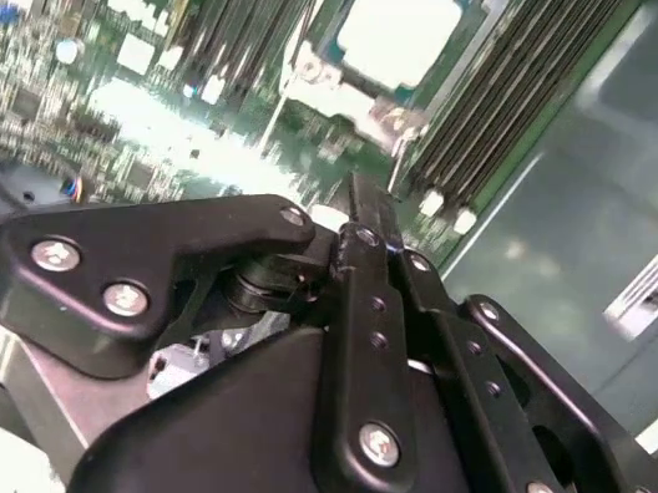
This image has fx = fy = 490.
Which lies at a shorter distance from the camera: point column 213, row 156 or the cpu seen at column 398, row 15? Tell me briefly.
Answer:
The cpu seen at column 398, row 15.
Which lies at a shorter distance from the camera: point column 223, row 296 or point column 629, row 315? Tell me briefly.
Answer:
Point column 223, row 296.
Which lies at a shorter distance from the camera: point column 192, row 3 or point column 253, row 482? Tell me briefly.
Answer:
Point column 253, row 482.
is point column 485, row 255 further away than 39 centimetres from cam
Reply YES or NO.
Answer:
NO
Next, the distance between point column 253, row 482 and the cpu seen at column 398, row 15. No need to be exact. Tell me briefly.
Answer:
About 20 centimetres.
